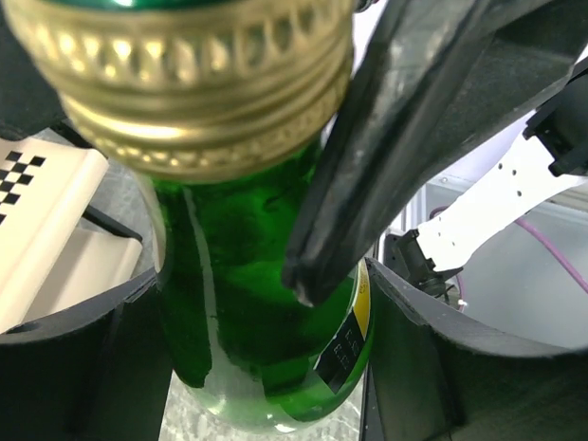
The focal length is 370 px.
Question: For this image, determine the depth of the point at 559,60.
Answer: about 3.0 in

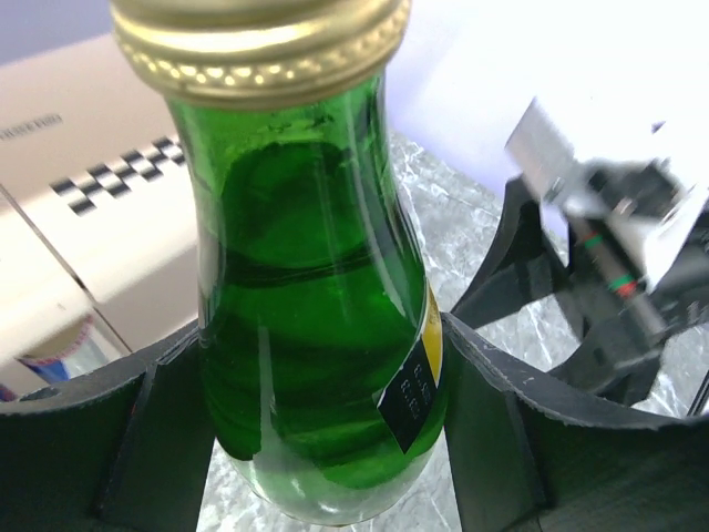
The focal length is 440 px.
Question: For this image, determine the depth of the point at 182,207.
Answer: about 11.1 in

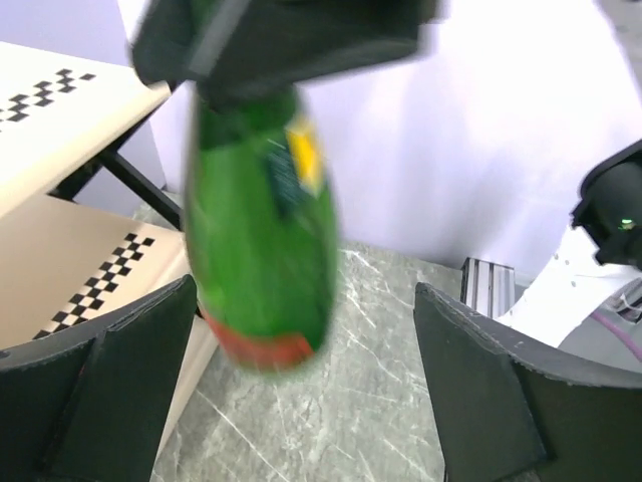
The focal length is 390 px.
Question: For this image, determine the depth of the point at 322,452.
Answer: about 21.0 in

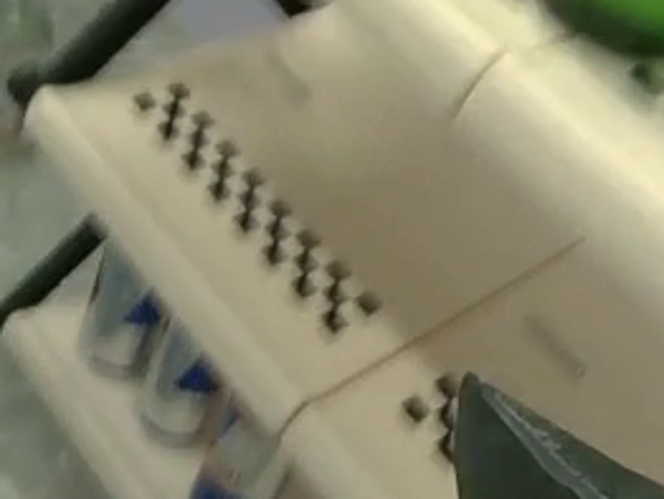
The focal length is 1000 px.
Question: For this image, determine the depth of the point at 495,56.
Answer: about 12.8 in

